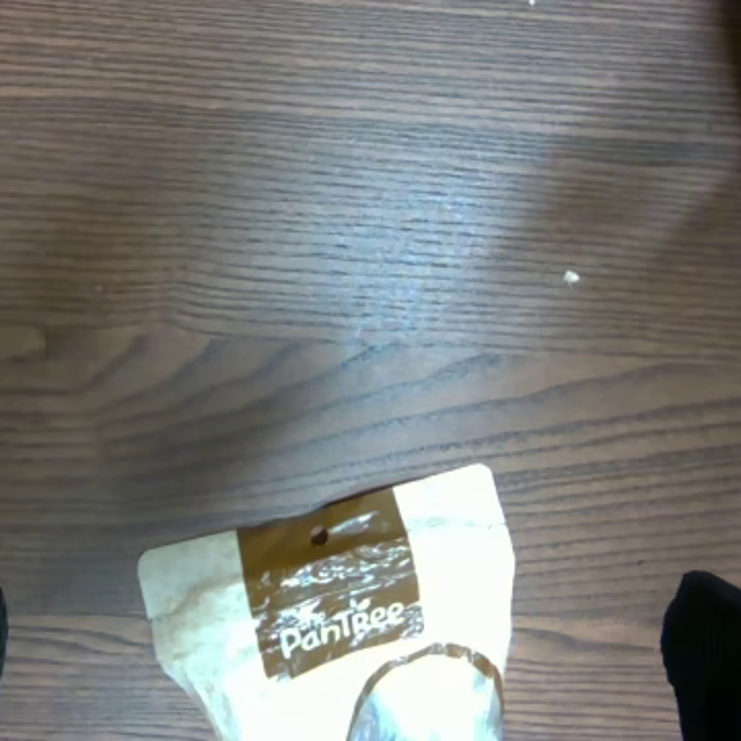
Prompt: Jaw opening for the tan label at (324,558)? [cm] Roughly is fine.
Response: 7

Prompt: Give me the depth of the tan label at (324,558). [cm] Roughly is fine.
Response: 27

